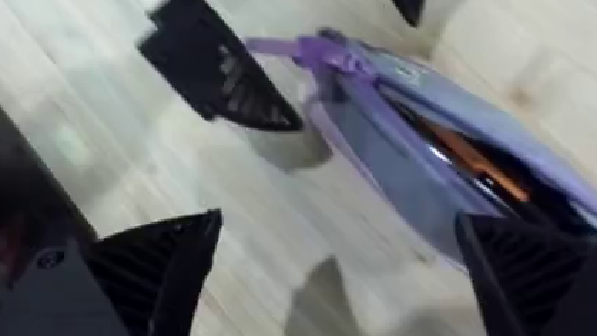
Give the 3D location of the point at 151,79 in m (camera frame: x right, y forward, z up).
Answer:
(-0.119, 0.434, 0.072)

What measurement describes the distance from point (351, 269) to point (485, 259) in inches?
8.43

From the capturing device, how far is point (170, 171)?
412 mm

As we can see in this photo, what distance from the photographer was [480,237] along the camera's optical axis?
0.160 meters

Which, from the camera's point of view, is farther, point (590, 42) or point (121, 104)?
point (121, 104)

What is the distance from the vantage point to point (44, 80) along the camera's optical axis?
0.463m

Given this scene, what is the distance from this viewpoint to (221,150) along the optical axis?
404mm

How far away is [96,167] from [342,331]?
236 millimetres

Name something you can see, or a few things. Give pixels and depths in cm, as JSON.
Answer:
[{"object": "orange-red pen", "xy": [483, 165], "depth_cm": 27.6}]

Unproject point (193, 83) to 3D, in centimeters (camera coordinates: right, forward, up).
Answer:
(-5.3, 27.1, 4.3)

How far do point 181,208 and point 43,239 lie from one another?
0.365 ft

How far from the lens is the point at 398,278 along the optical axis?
1.150 ft

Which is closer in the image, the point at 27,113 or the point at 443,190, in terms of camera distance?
the point at 443,190

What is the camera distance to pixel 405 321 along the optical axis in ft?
1.128

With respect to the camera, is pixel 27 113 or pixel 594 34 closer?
pixel 594 34

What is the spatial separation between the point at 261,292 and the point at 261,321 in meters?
0.020

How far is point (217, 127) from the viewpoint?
40.9 cm

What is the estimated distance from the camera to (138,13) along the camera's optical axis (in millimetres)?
452
